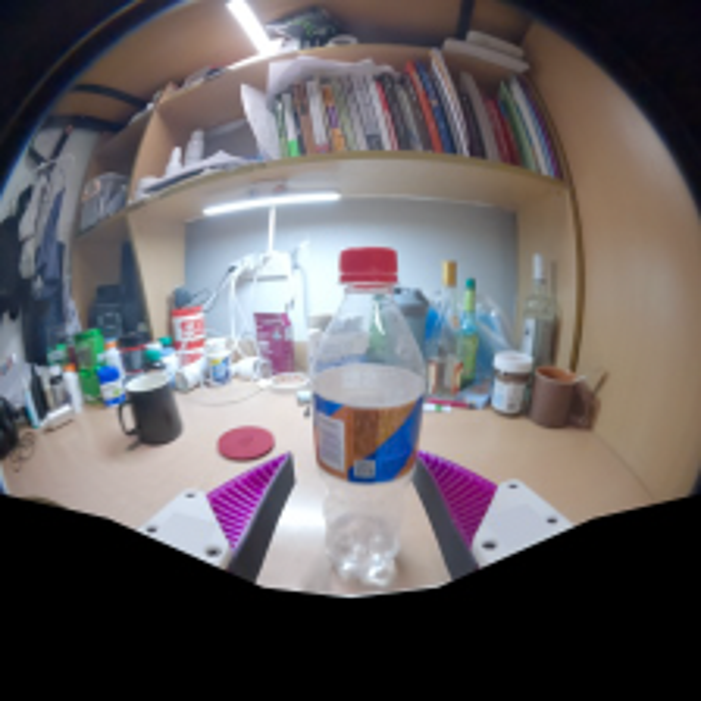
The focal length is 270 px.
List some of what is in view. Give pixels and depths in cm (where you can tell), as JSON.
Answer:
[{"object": "red lid", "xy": [245, 445], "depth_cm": 36.8}, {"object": "smooth pale matt desk", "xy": [189, 470], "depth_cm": 29.8}, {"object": "water bottle", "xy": [370, 402]}, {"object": "bookshelf", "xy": [392, 126], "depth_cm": 40.0}, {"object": "table", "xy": [126, 477]}, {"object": "black mug", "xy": [148, 405], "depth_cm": 33.2}]

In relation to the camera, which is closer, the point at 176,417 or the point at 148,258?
the point at 176,417

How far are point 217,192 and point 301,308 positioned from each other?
42.9 centimetres

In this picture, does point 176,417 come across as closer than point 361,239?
Yes

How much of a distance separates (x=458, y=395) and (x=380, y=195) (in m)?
0.518

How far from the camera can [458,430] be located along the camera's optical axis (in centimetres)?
43.2

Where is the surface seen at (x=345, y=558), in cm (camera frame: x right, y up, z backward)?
(-0.5, -16.4, -16.6)

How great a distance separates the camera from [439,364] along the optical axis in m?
0.532

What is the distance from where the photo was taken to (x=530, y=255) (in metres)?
0.576

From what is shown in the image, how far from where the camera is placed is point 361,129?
41.1 cm

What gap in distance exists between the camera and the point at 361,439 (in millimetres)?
131

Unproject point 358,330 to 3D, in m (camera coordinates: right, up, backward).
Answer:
(0.003, 0.009, -0.134)

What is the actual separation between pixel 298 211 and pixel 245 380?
1.699 feet

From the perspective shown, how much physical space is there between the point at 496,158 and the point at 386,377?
20.87 inches

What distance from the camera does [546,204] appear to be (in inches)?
17.61

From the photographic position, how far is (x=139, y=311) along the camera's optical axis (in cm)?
70.7

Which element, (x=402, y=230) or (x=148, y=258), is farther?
(x=402, y=230)

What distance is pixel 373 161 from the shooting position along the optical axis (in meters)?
0.394
